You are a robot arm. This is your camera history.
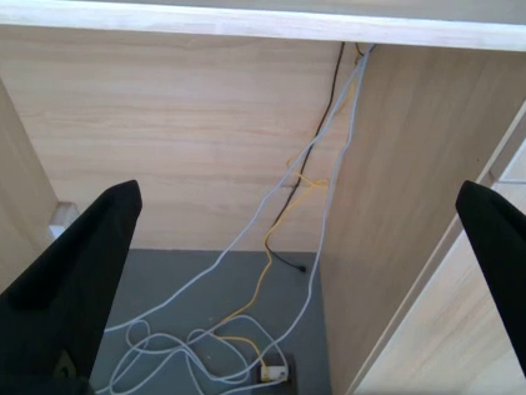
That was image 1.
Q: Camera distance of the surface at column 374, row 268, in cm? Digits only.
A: 74.0
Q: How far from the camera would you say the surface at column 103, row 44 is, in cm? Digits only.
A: 82.7
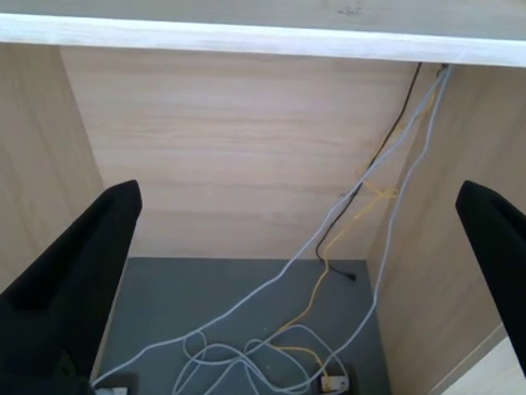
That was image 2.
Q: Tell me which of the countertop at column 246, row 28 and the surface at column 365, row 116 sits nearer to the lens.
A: countertop at column 246, row 28
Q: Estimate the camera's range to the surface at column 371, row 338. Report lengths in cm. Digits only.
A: 112.6
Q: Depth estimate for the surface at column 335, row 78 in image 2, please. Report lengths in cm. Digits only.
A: 84.3
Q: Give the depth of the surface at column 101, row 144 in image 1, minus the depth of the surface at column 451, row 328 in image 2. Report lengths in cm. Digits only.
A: 22.7
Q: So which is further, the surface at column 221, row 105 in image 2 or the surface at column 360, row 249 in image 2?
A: surface at column 360, row 249 in image 2
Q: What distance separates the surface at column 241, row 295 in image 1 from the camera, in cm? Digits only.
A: 118.8
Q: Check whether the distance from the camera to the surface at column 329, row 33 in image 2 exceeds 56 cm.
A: No
